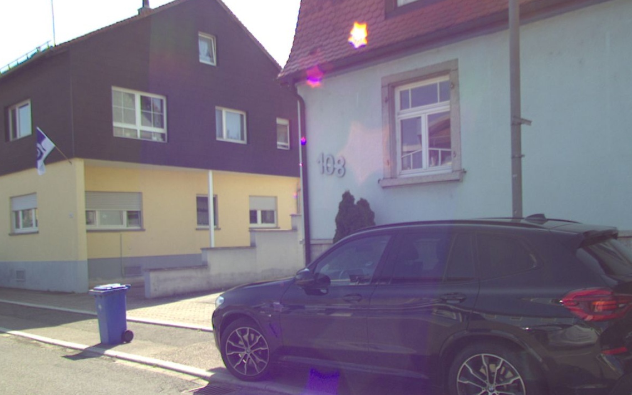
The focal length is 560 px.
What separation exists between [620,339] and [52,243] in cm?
1761

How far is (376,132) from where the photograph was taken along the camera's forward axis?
10.3 meters

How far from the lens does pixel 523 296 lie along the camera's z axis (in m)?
4.22

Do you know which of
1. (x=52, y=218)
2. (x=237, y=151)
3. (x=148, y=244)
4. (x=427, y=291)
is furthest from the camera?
(x=237, y=151)

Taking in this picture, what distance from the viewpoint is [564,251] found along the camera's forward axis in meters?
4.09

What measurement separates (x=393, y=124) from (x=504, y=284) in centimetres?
630

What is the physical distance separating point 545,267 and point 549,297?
27 cm

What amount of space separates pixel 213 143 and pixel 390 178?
12291mm

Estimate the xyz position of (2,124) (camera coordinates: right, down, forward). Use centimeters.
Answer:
(-1152, -260, 1998)

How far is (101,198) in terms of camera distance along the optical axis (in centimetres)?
1916

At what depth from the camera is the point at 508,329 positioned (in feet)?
13.6

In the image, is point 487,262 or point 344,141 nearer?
point 487,262

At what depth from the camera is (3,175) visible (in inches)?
785

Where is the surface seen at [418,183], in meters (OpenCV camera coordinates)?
(1.73, -0.21, 9.69)

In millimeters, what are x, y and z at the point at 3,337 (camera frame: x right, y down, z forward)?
(-5855, 2534, 9864)

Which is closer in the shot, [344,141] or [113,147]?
[344,141]

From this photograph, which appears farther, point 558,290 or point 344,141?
point 344,141

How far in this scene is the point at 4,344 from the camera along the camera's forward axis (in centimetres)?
911

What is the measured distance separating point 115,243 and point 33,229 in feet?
9.31

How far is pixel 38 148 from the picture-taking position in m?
16.2

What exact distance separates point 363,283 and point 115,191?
1558 centimetres

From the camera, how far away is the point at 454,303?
175 inches

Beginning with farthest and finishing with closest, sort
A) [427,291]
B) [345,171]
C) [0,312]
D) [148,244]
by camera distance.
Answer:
[148,244]
[0,312]
[345,171]
[427,291]
